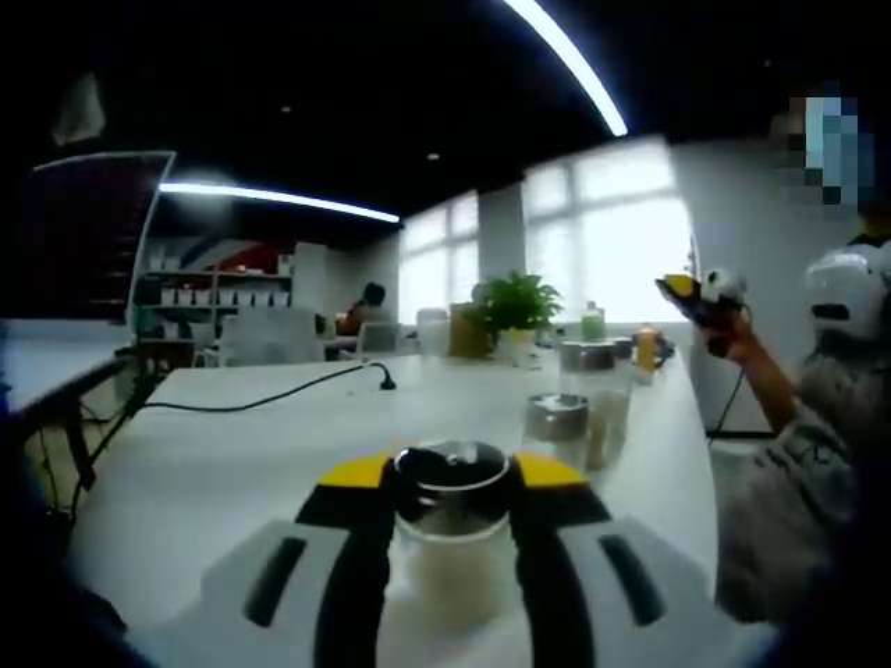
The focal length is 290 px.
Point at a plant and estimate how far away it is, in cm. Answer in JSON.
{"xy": [515, 302], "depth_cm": 108.9}
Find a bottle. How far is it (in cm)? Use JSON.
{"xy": [592, 319], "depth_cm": 75.1}
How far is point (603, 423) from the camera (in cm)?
23.4
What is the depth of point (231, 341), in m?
1.174
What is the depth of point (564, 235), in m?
2.651
